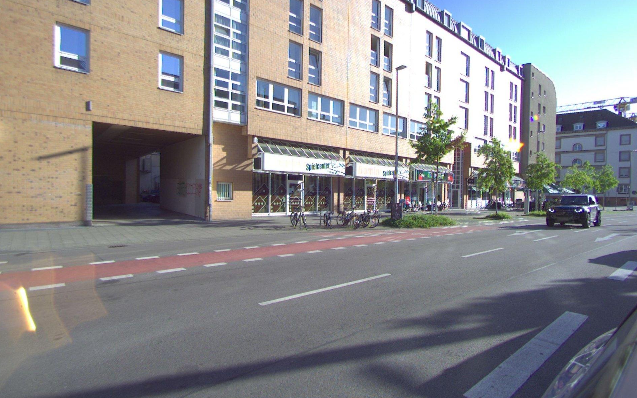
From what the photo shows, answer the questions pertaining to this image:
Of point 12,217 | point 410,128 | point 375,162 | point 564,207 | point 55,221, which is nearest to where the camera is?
point 12,217

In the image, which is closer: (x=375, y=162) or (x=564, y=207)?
(x=564, y=207)

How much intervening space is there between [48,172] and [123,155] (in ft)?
57.0

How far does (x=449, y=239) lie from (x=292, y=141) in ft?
41.5

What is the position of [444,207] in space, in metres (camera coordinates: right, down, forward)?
(12.96, 0.85, 34.49)

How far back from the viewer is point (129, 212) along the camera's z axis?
19152 millimetres

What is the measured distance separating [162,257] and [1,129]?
9.49 meters

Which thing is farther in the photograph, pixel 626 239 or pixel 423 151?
pixel 423 151

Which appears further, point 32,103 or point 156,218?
point 156,218

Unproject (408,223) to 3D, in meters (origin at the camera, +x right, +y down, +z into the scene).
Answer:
(4.94, 1.30, 18.28)

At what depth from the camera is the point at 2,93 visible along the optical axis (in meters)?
12.1

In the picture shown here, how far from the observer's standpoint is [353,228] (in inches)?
644

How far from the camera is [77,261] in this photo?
25.2 feet

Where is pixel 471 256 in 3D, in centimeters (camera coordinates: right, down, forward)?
(395, 142, 864)

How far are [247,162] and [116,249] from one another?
35.5 feet

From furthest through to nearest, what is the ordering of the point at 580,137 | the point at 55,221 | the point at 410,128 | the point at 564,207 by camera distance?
the point at 580,137, the point at 410,128, the point at 564,207, the point at 55,221

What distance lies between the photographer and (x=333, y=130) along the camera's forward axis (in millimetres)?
23079

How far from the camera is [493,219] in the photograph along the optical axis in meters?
24.2

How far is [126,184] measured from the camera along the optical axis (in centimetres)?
2919

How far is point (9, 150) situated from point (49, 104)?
86.0 inches

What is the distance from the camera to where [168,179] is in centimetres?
2196

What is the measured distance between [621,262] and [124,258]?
11.9 m

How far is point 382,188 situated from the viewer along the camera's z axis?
2821 centimetres
